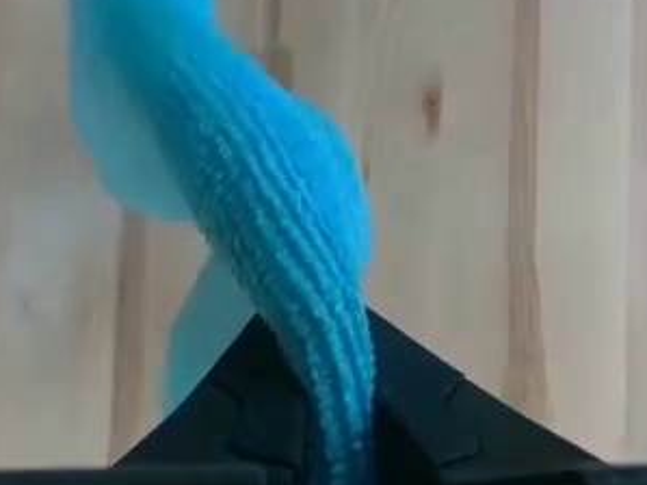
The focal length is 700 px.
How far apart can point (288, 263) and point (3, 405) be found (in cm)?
23.1

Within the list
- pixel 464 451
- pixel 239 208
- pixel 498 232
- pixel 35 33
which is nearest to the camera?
pixel 464 451

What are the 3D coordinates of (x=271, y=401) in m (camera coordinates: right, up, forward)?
(-0.005, -0.016, 0.070)

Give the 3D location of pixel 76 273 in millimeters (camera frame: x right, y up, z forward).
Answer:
(-99, -13, 276)

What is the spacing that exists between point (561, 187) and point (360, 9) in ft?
0.385

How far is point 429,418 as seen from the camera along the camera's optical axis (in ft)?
0.224

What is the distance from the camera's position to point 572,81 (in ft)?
1.039

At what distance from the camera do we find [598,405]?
0.321 metres

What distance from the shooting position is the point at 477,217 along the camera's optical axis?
0.309 meters

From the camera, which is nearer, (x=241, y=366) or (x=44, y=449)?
(x=241, y=366)

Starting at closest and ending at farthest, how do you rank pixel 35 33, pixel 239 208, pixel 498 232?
pixel 239 208 → pixel 35 33 → pixel 498 232

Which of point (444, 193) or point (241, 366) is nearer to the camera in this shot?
point (241, 366)

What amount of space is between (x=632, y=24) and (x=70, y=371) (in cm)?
28.7

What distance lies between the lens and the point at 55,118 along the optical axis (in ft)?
0.896

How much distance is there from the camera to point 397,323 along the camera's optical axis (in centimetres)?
30.3

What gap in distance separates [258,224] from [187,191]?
0.013 meters

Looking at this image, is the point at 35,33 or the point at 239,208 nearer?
the point at 239,208

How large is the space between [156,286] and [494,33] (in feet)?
0.595

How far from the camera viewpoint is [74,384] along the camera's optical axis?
277 mm

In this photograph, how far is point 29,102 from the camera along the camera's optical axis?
0.889 ft

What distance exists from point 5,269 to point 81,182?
4.5cm

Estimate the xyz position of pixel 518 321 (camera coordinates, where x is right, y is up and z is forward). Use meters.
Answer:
(0.083, -0.034, 0.313)

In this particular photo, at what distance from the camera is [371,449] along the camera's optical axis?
0.249 feet
